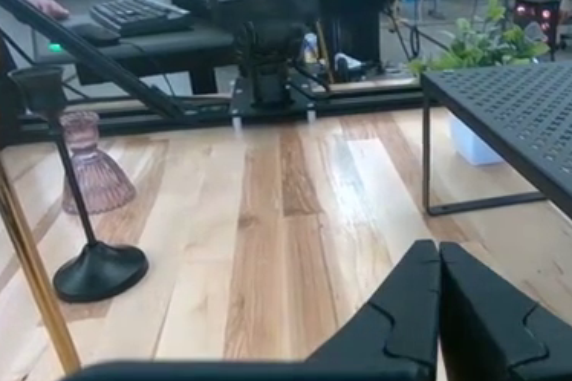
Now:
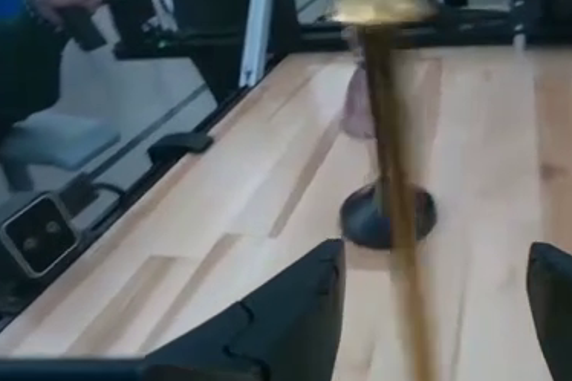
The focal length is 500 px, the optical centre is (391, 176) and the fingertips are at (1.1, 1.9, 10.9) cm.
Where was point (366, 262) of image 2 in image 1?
[76, 314]
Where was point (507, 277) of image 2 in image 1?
[199, 304]
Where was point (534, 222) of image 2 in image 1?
[228, 260]
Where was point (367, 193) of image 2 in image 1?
[79, 259]
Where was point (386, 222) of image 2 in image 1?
[96, 278]
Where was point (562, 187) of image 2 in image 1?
[252, 231]
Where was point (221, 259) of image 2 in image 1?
out of view
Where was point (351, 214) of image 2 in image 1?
[64, 279]
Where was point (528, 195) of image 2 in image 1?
[226, 240]
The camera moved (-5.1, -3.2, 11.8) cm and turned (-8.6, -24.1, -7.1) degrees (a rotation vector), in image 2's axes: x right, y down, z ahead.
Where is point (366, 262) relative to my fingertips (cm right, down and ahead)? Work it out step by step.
Same point in image 1: (76, 314)
Lens distortion: small
Without the rotation = (76, 314) rotated by (8.6, 24.1, 7.1) degrees = (316, 200)
Parallax in y = 200 - 262 = -62 px
Pixels from centre = 200 - 176 = 24 px
Depth = (focal length · move down - pixels from centre · move ahead) / parallax = (500 · (-3.2) - 24 · 11.8) / (-62) = (-1600 - 283.2) / (-62) = -1883.2 / (-62) = 30.4 cm
Right of the camera = (x - centre x) · depth / focal length = (366 - 391) · 30.4 / 500 = -1.5 cm
Down from the camera = (y - centre y) · depth / focal length = (262 - 176) · 30.4 / 500 = 5.2 cm
From the fingertips = (right, down, depth) - fingertips = (-1.5, 5.2, 30.4) - (1.1, 1.9, 10.9) = (-2.6, 3.3, 19.5) cm
Between the fingers? no
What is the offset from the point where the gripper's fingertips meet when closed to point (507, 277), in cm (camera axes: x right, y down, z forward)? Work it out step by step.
Same point in image 1: (199, 304)
Lens distortion: small
Without the rotation = (199, 304) rotated by (8.6, 24.1, 7.1) degrees = (411, 210)
Parallax in x = 411 - 507 = -96 px
Pixels from centre = 411 - 391 = 20 px
Depth = (focal length · move right - pixels from centre · move ahead) / parallax = (500 · (-5.1) - 20 · 11.8) / (-96) = (-2550 - 236) / (-96) = -2786 / (-96) = 29.0 cm
Right of the camera = (x - centre x) · depth / focal length = (507 - 391) · 29.0 / 500 = 6.7 cm
Down from the camera = (y - centre y) · depth / focal length = (277 - 176) · 29.0 / 500 = 5.9 cm
From the fingertips = (right, down, depth) - fingertips = (6.7, 5.9, 29.0) - (1.1, 1.9, 10.9) = (5.6, 4.0, 18.1) cm
Between the fingers? no
